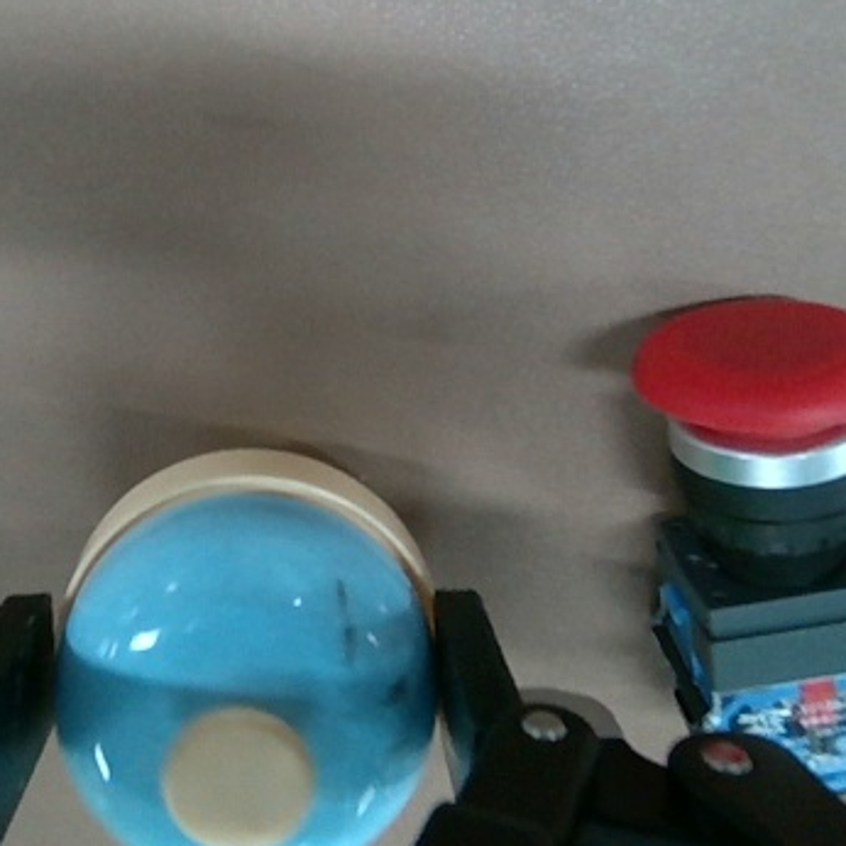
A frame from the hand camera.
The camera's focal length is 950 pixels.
<question>If you stuck a marker halfway between the blue bell at (x=243, y=678) and the red push button at (x=773, y=502), which side of the marker would the blue bell at (x=243, y=678) be on, right or left?</question>
<answer>left</answer>
<question>To reach the red push button at (x=773, y=502) from the image centre, should the gripper move towards or away from the image's left edge?</question>
<answer>away from</answer>
